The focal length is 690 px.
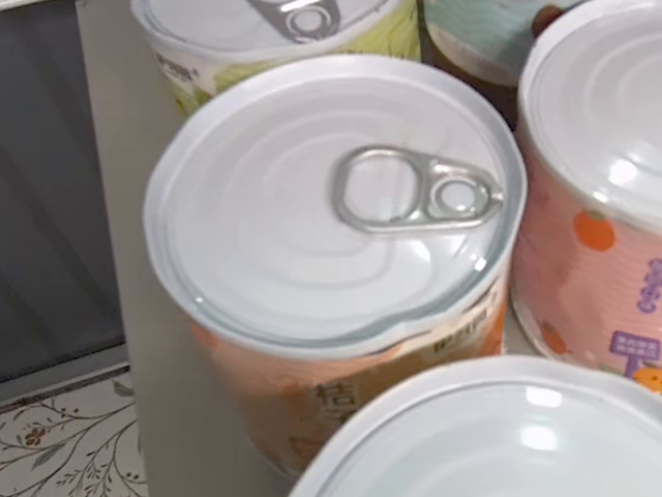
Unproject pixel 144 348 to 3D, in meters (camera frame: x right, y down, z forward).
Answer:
(-0.051, 0.028, 0.205)

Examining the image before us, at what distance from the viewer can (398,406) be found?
110mm

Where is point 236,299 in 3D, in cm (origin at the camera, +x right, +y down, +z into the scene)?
(-1.6, 1.0, 13.2)

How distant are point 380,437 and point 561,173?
0.062 m

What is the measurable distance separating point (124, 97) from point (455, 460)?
20.9 cm

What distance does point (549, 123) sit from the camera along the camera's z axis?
0.147 m

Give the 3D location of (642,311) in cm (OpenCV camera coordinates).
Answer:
(6.8, 1.3, 14.2)

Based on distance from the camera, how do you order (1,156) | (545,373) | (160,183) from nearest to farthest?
(545,373)
(160,183)
(1,156)

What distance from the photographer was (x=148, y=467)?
181 mm

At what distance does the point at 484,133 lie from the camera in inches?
5.88

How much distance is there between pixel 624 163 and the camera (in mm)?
137

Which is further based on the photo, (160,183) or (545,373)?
(160,183)

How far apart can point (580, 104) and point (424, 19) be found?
0.232 feet

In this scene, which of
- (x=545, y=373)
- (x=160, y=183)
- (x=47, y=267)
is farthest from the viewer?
(x=47, y=267)

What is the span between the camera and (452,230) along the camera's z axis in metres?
0.134

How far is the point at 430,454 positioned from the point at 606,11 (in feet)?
0.380

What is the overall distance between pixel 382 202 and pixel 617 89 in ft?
0.192

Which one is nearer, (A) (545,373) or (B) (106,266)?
(A) (545,373)

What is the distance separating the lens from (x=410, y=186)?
0.142 metres

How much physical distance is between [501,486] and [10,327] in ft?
2.026

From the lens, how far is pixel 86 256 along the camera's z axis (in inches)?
23.99

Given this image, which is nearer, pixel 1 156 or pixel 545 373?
pixel 545 373

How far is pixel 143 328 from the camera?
20.9 cm
